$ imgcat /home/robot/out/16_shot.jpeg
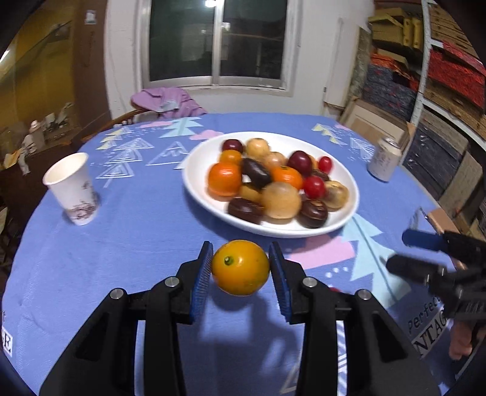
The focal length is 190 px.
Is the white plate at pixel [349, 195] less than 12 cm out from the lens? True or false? False.
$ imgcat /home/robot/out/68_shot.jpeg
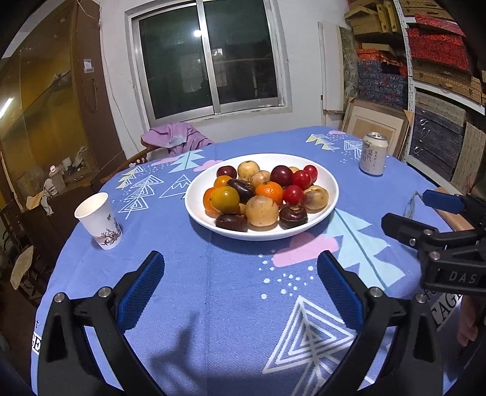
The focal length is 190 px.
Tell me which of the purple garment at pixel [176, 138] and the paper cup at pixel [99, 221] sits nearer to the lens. The paper cup.
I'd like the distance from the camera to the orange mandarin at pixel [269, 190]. Roughly 27.4 cm.
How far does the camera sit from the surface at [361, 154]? Roughly 36.2 cm.
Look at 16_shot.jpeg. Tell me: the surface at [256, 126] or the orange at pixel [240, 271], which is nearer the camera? The orange at pixel [240, 271].
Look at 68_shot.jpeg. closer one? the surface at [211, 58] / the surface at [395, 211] The surface at [395, 211].
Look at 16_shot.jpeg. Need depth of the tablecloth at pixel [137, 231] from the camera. Roughly 20.0 cm.
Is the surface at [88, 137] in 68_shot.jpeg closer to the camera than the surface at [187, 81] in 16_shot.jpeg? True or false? True.
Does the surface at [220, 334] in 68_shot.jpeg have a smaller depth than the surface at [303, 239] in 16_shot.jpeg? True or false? True.
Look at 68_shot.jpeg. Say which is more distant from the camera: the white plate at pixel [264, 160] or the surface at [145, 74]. The surface at [145, 74].
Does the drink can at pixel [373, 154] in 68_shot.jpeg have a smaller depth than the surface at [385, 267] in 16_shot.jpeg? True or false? False.
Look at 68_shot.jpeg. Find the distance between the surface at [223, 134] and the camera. Roughly 137.1 cm.
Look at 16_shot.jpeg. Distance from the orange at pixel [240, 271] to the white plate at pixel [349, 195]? Roughly 21.2 cm.
